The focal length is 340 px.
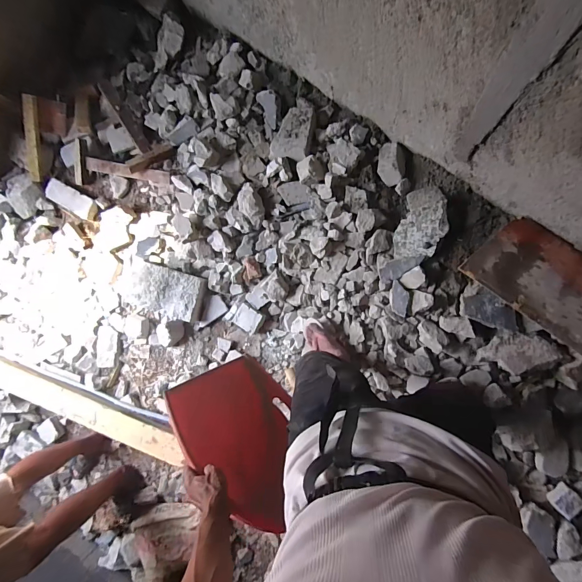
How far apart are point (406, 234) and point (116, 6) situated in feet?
5.241

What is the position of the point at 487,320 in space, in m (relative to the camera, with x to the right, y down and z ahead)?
(0.734, 0.108, 1.279)

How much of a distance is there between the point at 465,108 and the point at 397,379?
3.175ft

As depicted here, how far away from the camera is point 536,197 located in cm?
111.5

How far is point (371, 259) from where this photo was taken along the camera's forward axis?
4.552 feet

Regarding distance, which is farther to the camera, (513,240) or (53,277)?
(53,277)

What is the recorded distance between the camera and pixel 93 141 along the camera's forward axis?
1.633 m

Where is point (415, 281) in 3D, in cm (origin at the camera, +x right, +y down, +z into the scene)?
(48.3, -3.8, 132.2)

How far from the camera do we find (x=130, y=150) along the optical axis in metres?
1.578

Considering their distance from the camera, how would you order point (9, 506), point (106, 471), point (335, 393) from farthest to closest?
point (106, 471), point (9, 506), point (335, 393)

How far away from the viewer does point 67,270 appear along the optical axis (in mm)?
1596

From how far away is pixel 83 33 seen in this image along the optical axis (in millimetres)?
1541

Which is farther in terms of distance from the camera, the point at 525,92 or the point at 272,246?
the point at 272,246

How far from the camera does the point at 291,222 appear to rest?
1.480 m

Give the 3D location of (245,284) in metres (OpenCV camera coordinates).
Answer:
(-0.199, -0.030, 1.484)

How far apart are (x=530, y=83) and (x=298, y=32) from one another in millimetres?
787

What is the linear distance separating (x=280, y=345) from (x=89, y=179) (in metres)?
1.175

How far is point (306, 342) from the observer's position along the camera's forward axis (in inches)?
55.56

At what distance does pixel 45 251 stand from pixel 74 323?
367 millimetres

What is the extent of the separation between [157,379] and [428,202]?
4.524ft

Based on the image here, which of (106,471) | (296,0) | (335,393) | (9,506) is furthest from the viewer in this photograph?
(106,471)

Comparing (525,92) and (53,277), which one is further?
(53,277)

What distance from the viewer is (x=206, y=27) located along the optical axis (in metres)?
1.553
